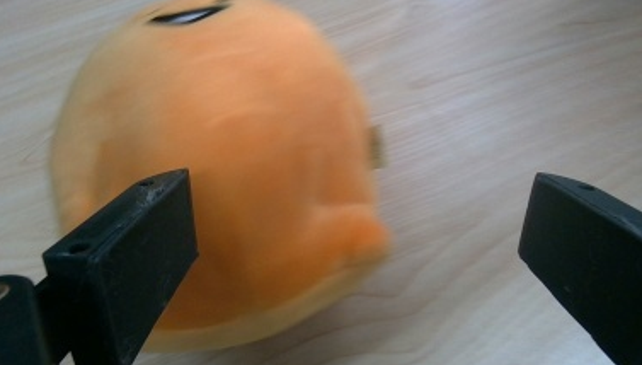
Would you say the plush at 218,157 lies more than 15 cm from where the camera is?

no

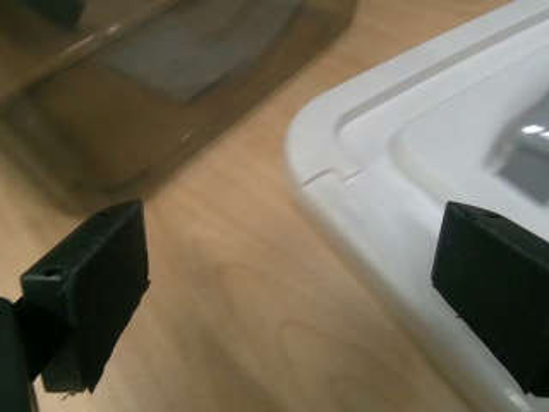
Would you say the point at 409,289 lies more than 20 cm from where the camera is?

no

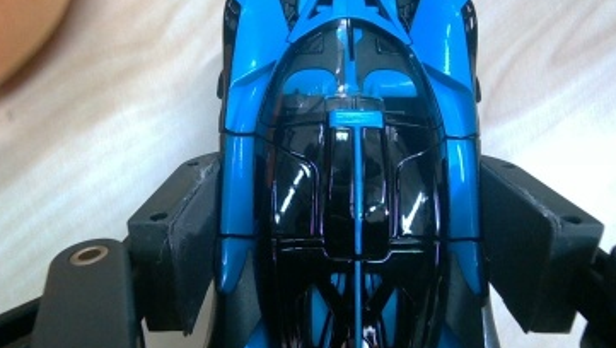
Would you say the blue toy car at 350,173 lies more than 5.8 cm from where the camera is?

yes

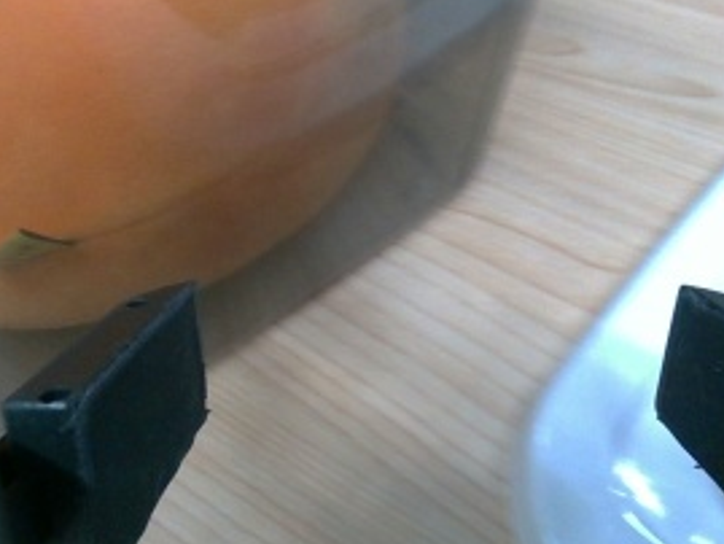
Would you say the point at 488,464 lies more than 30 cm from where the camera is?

no

